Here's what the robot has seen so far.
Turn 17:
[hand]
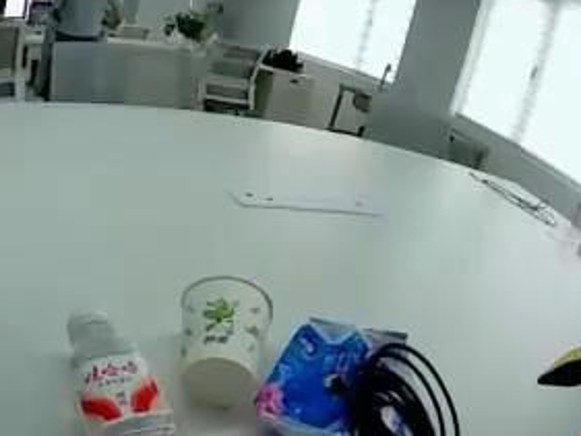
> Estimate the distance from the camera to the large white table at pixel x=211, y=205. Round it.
0.6 m
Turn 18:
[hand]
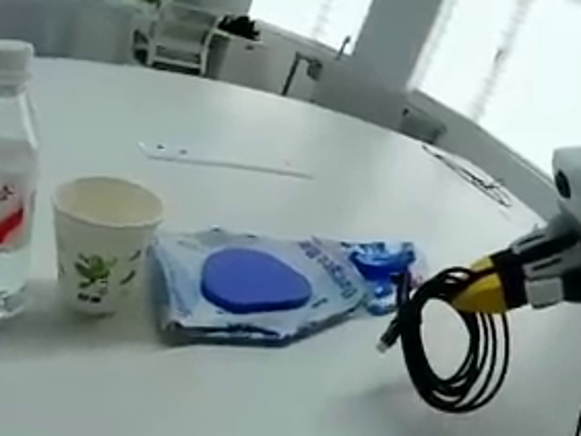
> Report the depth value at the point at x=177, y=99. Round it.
0.9 m
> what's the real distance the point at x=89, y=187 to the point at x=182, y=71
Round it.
3.2 m
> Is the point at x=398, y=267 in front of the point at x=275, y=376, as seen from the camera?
No
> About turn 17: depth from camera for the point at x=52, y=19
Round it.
2.3 m
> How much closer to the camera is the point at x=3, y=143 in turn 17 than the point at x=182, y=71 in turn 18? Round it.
2.5 m
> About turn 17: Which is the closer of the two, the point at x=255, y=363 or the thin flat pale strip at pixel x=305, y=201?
The point at x=255, y=363
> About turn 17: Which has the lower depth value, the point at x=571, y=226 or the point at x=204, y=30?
The point at x=571, y=226
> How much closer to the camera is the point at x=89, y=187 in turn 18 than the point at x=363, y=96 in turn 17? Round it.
3.1 m
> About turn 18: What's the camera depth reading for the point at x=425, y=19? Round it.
2.8 m
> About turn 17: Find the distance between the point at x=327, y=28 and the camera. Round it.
4.3 m
